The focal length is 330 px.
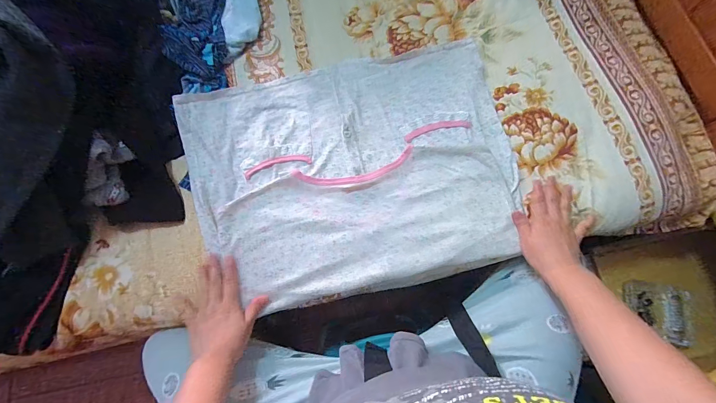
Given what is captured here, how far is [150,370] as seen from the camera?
1.725ft

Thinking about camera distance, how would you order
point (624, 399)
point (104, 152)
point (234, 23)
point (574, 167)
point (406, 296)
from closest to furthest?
point (624, 399) → point (104, 152) → point (574, 167) → point (234, 23) → point (406, 296)

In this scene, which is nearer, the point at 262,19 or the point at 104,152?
the point at 104,152

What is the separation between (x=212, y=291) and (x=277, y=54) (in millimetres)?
437

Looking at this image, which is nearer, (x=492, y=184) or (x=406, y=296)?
(x=492, y=184)

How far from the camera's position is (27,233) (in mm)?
451

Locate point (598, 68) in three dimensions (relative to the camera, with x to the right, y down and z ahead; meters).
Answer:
(0.417, -0.231, 0.578)

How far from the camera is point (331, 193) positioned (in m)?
0.532

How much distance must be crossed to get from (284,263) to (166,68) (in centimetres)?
38.4

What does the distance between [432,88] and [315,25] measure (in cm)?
26.5

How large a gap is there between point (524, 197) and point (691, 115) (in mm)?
327

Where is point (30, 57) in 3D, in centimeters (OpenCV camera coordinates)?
(-41.2, -18.1, 41.9)

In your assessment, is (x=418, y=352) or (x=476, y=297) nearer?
(x=418, y=352)

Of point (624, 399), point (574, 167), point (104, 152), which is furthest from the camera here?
point (574, 167)

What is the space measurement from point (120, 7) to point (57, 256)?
419mm

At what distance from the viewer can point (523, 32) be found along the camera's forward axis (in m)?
0.622

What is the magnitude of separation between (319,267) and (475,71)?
0.434 m

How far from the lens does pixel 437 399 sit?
9.99 inches

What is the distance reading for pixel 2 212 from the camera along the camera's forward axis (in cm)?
42.3

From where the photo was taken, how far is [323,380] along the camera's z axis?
1.441ft

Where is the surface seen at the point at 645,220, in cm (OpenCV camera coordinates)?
(45.8, 3.1, 53.1)

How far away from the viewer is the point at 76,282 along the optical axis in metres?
0.506

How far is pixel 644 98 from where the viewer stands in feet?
1.794
